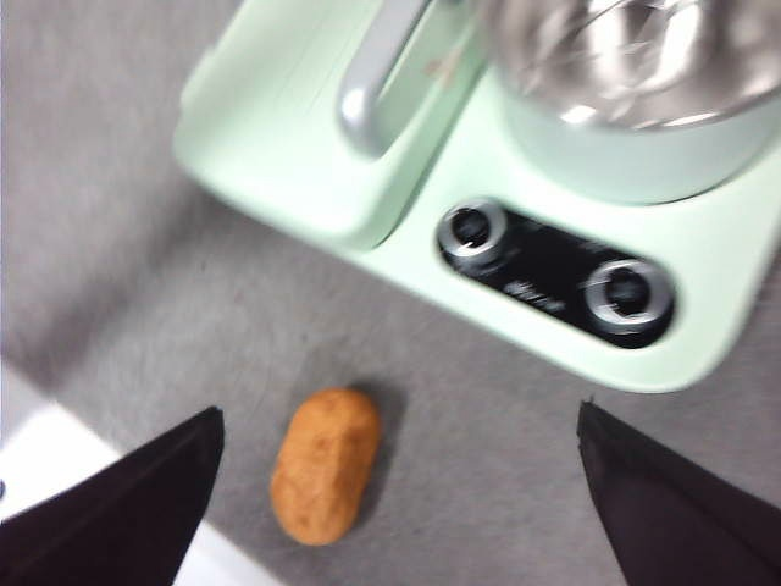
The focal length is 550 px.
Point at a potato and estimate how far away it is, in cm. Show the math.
Location: (332, 440)
Opposite edges: (299, 540), (348, 388)
Span in the image = √((348 − 299)² + (540 − 388)²) = 160 px
True span ≈ 9.0 cm
Distance from the camera = focal length × true span ÷ span in the image = 550 × 9.0 ÷ 160 = 30.9 cm
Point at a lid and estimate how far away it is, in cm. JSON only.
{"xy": [638, 39], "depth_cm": 25.1}
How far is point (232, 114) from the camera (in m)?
0.351
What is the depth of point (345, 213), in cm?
31.1
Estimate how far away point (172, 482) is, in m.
0.100
